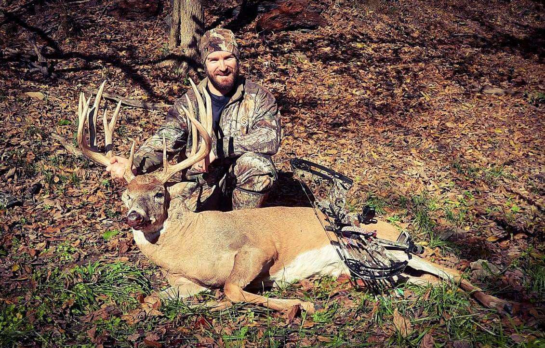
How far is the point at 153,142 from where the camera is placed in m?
4.55

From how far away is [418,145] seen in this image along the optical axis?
7012 millimetres

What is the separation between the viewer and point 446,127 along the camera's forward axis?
743 cm

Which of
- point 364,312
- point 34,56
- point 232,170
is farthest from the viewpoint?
point 34,56

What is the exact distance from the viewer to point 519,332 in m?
3.16

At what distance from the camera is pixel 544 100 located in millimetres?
7922

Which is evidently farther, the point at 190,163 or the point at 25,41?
the point at 25,41

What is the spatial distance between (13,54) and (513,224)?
9.03 m

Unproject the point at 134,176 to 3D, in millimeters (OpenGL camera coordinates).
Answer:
(-1224, -19, -3893)

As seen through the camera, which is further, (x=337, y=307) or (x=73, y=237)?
(x=73, y=237)

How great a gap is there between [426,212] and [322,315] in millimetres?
2315

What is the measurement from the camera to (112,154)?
4051 mm

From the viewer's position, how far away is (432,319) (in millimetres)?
3488

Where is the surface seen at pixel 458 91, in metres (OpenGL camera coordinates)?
(3.60, 1.59, -8.49)

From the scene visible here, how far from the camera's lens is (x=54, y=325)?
3.60 meters

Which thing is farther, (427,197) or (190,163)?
(427,197)

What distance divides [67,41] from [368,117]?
648 centimetres

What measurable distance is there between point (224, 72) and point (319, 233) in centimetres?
200

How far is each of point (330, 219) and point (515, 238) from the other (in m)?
2.11

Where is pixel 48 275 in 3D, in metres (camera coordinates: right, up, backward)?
(-2.18, -0.99, -4.29)

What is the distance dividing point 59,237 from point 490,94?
768 centimetres

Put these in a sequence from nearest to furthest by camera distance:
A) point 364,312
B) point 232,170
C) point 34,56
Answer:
point 364,312 → point 232,170 → point 34,56

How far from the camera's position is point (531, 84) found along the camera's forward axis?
8.55 meters
